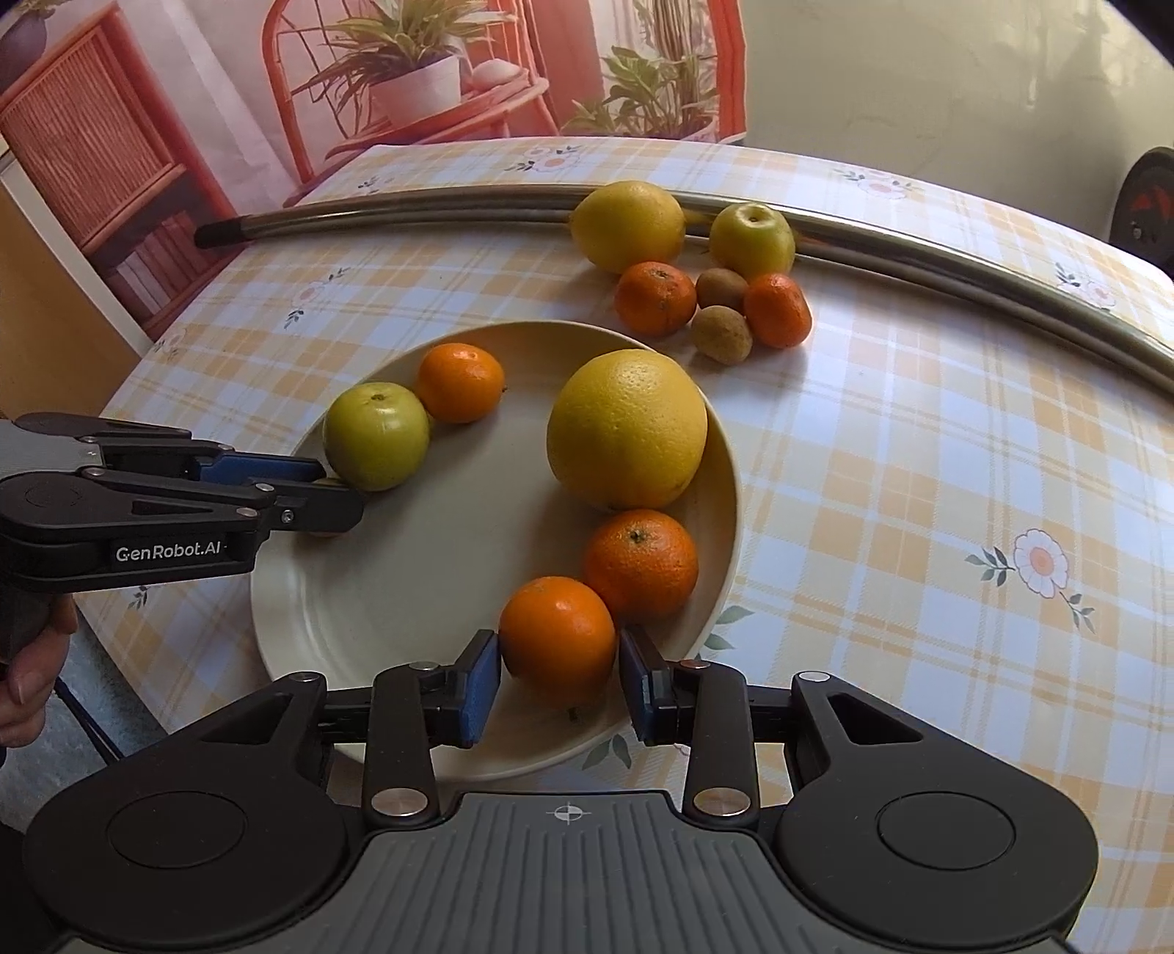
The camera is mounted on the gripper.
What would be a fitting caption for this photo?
Two grippers handling fruit on a plate
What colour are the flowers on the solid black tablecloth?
The tablecloth is checked, with pale pinkish-white flowers
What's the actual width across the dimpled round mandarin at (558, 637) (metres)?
0.033
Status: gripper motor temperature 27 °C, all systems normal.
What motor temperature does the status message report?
27 °C
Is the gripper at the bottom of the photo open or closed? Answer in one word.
Open
